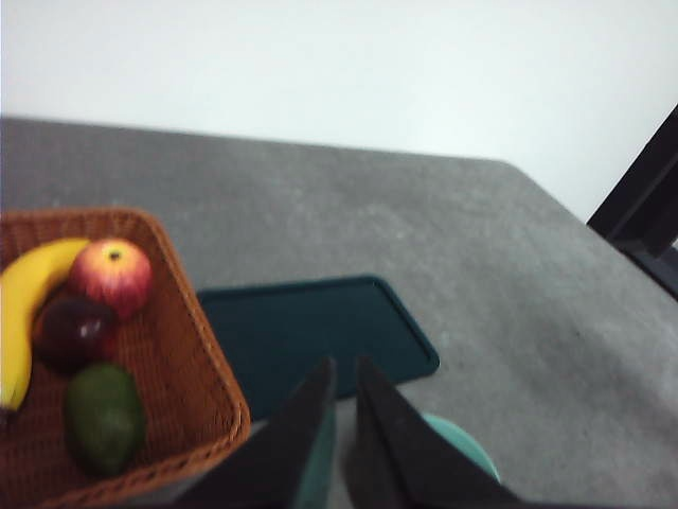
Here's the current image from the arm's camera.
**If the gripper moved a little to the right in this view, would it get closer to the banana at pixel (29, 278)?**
no

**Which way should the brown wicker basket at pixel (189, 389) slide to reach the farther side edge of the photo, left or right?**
right

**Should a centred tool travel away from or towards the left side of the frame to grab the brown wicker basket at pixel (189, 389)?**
towards

